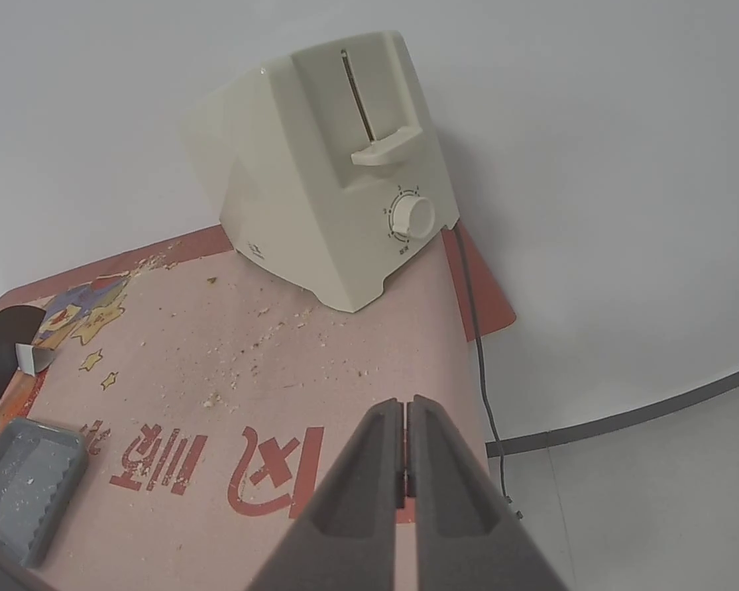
checking depth order, the point at (435,382) or the point at (97,186) nearer the camera?
[a] the point at (435,382)
[b] the point at (97,186)
[a]
Estimate the distance that separates the point at (433,68) and the point at (297,503).
[a] 0.209 m
[b] 0.115 m
[c] 0.695 m
[d] 0.381 m
[d]
How far is the point at (197,405) from where the picture was taken?
[a] 0.137 m
[b] 0.212 m
[c] 0.089 m
[b]
How far is the point at (652,414) to the point at (435,382)?
[a] 3.338 m
[b] 0.462 m
[c] 0.892 m
[d] 1.726 m
[c]
Let me know whether the point at (433,68) is farther from the camera than 0.72 m.
[a] No
[b] Yes
[a]
Is the point at (297,503) more in the foreground than the point at (652,414)?
[a] Yes
[b] No
[a]
camera to the point at (552,219) distance pls
[a] 0.402 m
[b] 0.151 m
[c] 0.656 m
[d] 0.246 m
[a]
